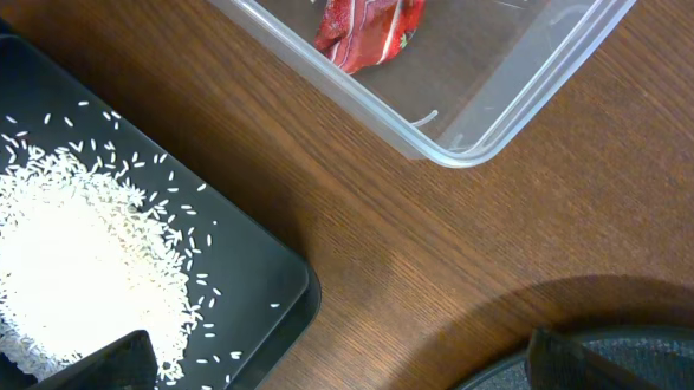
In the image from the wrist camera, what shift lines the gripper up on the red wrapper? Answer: 1.4 cm right, then 7.1 cm up
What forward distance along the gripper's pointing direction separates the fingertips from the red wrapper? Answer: 16.9 cm
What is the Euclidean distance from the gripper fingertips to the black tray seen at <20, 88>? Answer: 26.9 cm
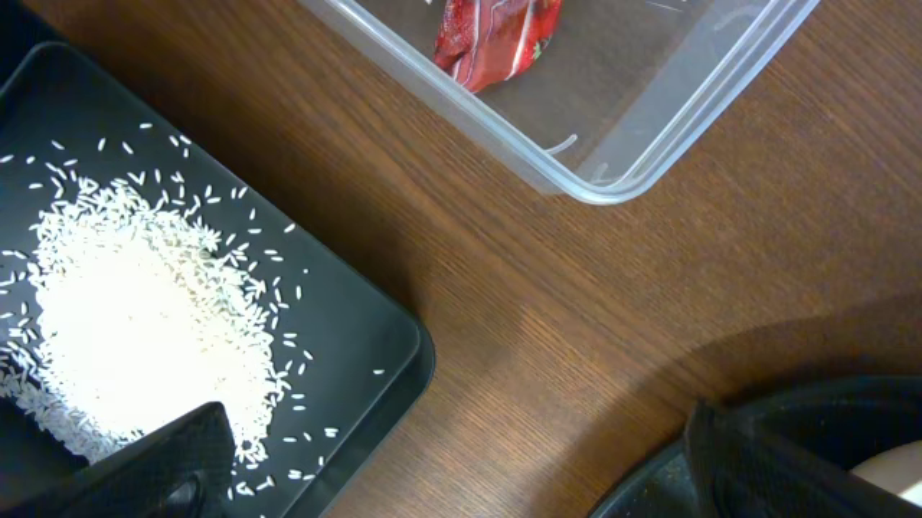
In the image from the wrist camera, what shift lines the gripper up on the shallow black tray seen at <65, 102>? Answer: 20.1 cm left, then 4.1 cm up
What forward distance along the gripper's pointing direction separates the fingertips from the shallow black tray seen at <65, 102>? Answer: 17.4 cm
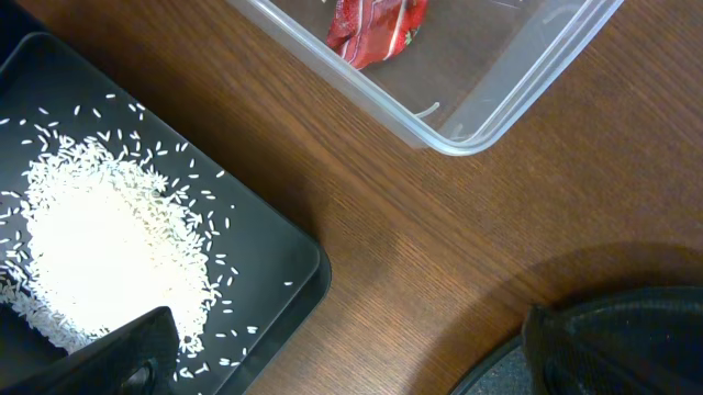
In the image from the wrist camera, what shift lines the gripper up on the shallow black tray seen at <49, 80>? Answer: 20.1 cm left, then 3.9 cm up
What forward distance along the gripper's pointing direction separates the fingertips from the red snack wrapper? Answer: 16.9 cm
